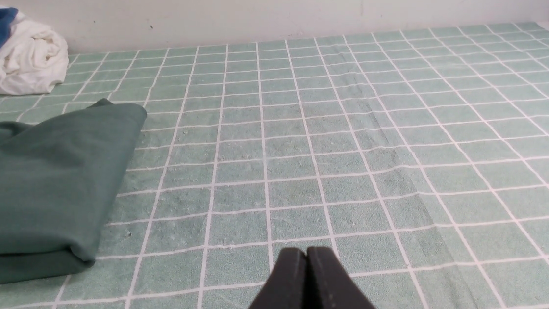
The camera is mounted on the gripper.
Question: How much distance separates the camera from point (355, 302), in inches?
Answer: 3.3 in

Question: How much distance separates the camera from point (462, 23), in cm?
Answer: 75.4 cm

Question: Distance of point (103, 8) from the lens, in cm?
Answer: 72.2 cm

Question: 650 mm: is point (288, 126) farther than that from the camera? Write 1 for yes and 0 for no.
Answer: 0

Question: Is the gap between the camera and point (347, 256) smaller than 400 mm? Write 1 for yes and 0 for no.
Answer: 1

